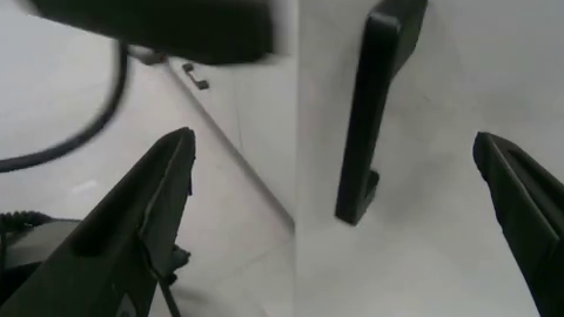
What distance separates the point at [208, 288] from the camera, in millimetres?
770
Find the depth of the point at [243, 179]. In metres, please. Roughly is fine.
0.95
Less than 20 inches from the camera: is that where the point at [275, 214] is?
no
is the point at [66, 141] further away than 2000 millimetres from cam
no
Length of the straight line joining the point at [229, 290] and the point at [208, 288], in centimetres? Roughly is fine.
4
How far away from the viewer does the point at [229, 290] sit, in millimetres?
764
